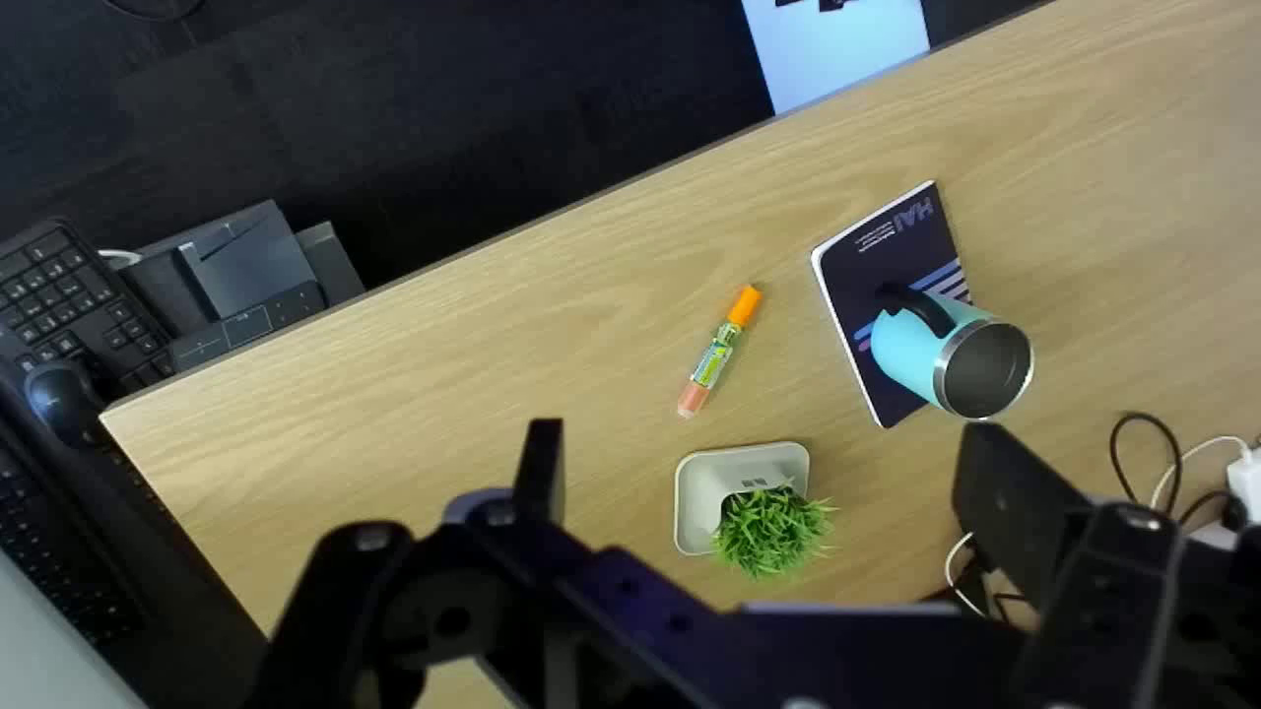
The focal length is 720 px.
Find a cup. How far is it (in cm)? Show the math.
Position in the image: (952, 353)
Opposite edges: (927, 399), (967, 304)
Apparent size = √((967 - 927)² + (399 - 304)²) = 103 px
Real size ≈ 9.0 cm
Distance = focal length × real size / apparent size = 720 × 9.0 / 103 = 62.9 cm
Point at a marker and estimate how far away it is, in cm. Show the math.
Position in the image: (720, 348)
Opposite edges: (682, 417), (755, 288)
Apparent size = √((755 - 682)² + (417 - 288)²) = 148 px
Real size ≈ 13.7 cm
Distance = focal length × real size / apparent size = 720 × 13.7 / 148 = 66.6 cm
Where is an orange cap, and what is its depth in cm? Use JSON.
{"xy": [742, 311], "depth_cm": 65.0}
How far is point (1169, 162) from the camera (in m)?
0.73
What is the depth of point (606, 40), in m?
1.36
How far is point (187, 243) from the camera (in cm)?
87.6
